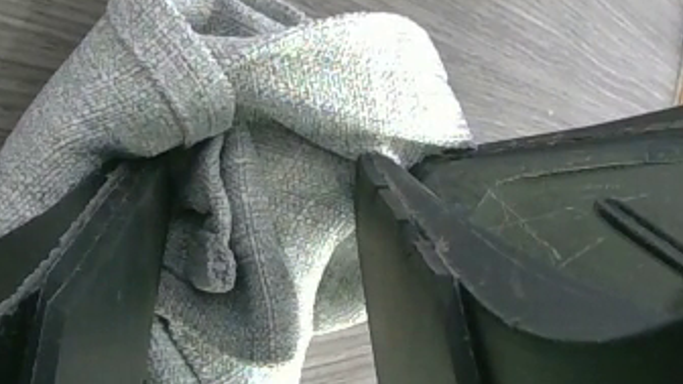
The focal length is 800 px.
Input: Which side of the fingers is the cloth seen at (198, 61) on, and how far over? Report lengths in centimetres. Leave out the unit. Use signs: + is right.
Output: -0.9
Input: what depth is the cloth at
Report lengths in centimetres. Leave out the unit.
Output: 12.7
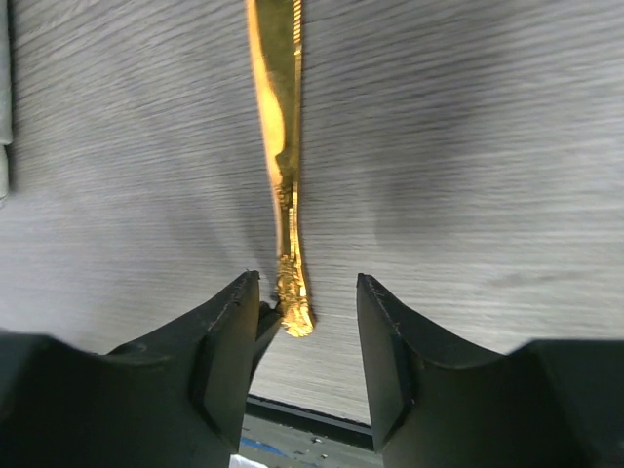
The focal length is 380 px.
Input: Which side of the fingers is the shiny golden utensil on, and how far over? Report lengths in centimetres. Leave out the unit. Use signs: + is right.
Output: -1.0
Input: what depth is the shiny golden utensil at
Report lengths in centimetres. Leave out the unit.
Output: 12.2
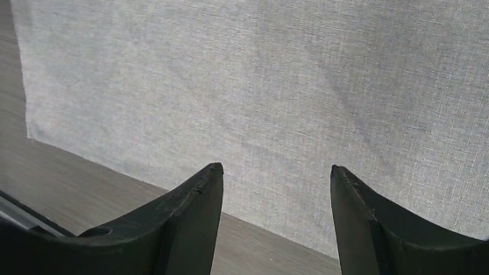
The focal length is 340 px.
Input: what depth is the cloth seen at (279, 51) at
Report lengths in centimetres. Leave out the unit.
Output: 24.6
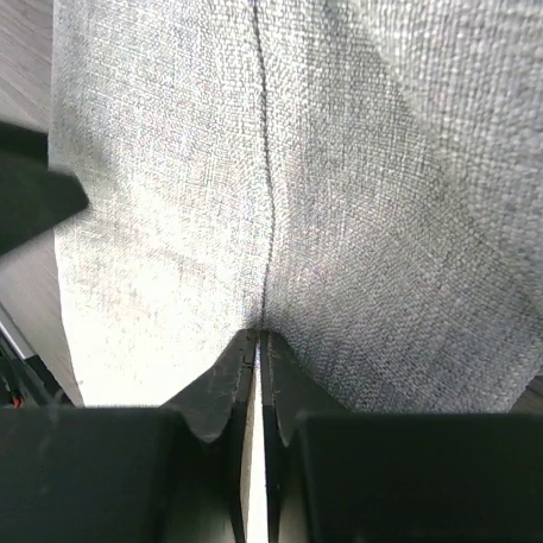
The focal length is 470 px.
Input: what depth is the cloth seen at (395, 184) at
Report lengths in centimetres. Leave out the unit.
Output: 10.5
